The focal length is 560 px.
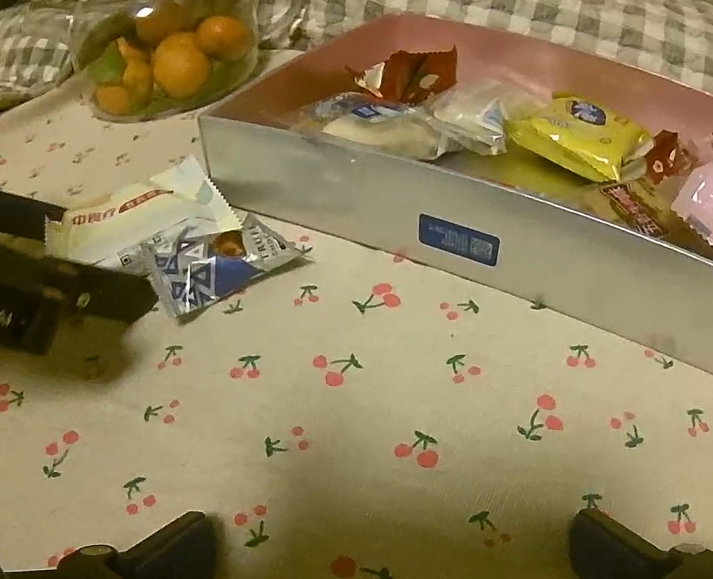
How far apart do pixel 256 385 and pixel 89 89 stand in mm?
288

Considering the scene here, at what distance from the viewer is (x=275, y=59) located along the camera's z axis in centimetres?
40.2

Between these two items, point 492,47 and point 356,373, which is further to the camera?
point 492,47

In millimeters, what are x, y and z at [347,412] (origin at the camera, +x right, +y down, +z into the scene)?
(-3, 38, 172)

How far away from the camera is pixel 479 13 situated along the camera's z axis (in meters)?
0.355

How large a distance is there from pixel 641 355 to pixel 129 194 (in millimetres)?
228

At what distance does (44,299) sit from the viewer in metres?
0.161

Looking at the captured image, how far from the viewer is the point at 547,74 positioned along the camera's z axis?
331 mm

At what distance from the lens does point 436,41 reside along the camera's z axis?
13.98 inches

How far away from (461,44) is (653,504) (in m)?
0.308

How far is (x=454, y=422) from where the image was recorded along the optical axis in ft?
0.548

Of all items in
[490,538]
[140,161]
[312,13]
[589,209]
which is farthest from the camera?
[312,13]

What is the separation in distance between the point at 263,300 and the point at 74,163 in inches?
7.60

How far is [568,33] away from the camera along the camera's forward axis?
335 millimetres

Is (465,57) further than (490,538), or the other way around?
(465,57)

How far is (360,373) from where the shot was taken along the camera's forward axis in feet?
0.605

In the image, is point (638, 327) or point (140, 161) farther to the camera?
point (140, 161)

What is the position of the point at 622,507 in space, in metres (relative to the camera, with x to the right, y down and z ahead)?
(0.078, 0.062, 0.142)

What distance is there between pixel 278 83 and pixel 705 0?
17.57 inches

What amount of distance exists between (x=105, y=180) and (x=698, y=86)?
36.7 centimetres

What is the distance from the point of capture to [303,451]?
0.534 feet

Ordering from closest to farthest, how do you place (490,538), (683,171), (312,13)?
(490,538) < (683,171) < (312,13)

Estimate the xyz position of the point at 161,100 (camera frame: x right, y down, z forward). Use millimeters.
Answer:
(-129, -129, 345)
